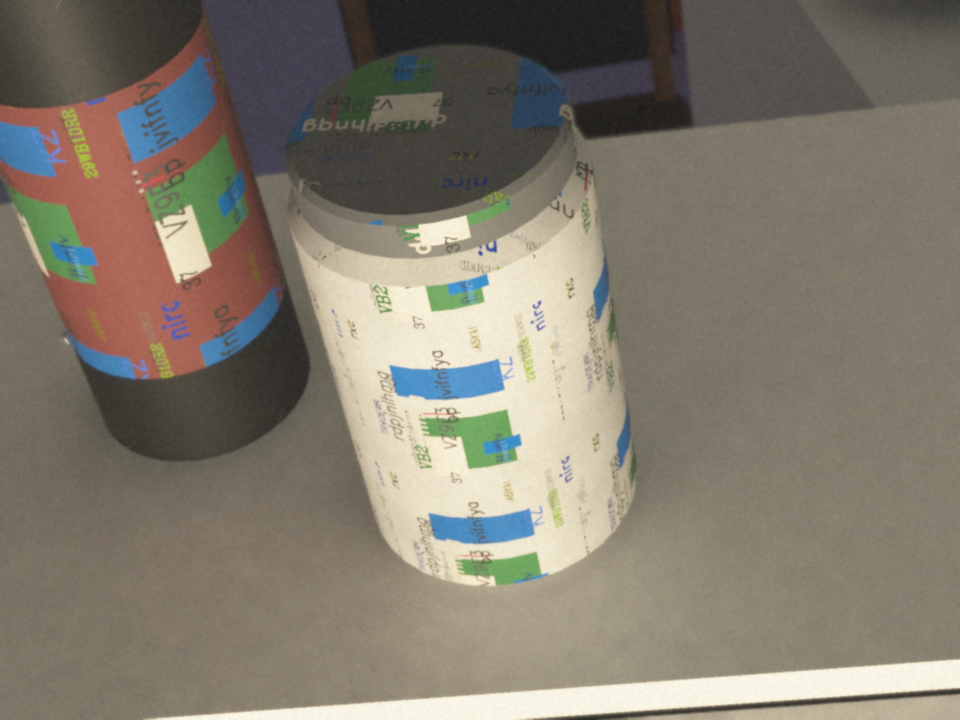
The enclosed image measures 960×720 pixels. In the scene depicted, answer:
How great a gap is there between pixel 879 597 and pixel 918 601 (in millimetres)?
11

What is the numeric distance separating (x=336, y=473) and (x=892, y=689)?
0.195 metres

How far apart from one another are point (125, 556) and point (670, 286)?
0.212 m

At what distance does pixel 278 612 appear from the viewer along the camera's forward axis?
0.593 meters

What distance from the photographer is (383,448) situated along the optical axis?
0.552 m

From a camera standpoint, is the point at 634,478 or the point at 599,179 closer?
the point at 634,478

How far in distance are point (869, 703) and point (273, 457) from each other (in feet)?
0.706

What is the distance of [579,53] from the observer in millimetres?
2485

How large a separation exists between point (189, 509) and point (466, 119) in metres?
0.190

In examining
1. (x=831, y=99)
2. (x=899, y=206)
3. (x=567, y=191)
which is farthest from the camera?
(x=831, y=99)

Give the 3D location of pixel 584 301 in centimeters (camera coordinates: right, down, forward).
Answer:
(2.9, -1.6, 52.6)

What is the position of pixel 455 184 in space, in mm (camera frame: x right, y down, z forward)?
(-6, -46, 492)

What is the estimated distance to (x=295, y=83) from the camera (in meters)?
3.516

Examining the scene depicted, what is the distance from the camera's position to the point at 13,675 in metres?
0.591

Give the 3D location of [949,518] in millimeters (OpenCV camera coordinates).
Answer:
(143, 48, 578)

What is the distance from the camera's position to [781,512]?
590 millimetres

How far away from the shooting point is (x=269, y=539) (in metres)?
0.616

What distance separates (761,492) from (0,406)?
10.89 inches

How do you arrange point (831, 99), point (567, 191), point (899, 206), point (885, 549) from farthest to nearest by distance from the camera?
point (831, 99) > point (899, 206) > point (885, 549) > point (567, 191)

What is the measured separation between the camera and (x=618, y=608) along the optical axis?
1.880ft

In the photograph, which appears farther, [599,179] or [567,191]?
[599,179]

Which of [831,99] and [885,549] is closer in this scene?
[885,549]

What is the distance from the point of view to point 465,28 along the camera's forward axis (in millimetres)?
2449
